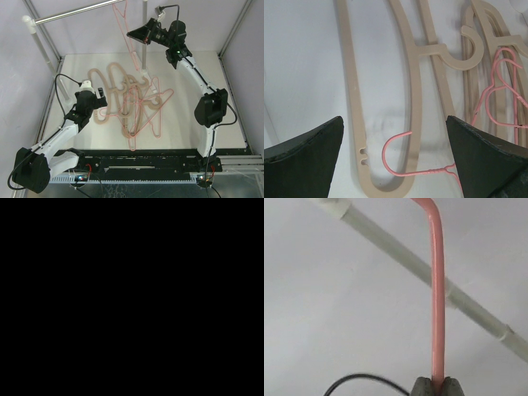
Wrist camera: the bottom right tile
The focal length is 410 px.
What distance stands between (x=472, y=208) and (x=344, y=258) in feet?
0.760

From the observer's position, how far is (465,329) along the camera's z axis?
2.533 ft

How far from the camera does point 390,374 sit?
0.808m

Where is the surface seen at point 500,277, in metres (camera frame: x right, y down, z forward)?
(0.191, -0.035, 0.735)

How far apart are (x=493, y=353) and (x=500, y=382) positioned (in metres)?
0.069

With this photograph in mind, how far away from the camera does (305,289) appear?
748mm

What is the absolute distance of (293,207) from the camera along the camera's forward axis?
0.698 metres

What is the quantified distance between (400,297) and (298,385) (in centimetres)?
27.3

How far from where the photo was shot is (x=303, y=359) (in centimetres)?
79.7

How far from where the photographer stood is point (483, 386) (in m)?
0.814

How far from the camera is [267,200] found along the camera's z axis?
2.282ft

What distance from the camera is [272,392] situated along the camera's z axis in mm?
825

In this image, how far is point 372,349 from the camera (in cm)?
78.8

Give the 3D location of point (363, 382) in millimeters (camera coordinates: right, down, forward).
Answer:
(-62, 170, 815)

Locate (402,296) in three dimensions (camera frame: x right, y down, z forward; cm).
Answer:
(1.4, 0.1, 75.0)
